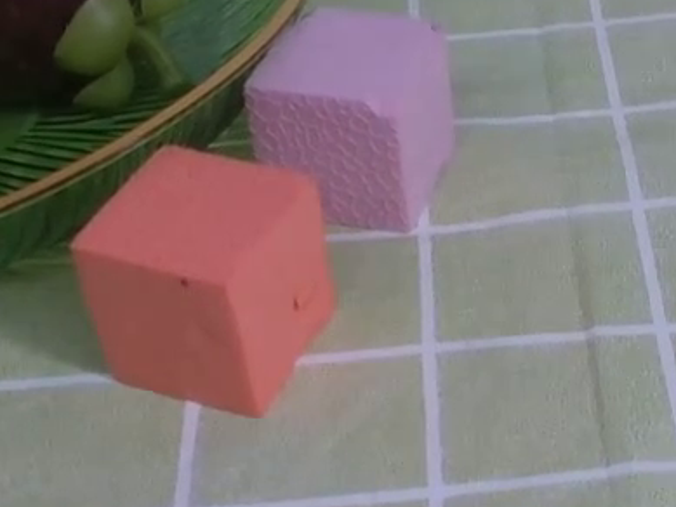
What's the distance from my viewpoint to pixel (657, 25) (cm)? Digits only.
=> 41.7
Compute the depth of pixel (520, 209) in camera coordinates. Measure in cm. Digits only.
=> 36.3
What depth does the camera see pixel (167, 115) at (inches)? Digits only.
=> 13.1
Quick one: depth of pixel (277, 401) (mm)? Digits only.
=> 319
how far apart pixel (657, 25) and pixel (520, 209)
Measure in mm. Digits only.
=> 86
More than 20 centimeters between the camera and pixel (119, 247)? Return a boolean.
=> True
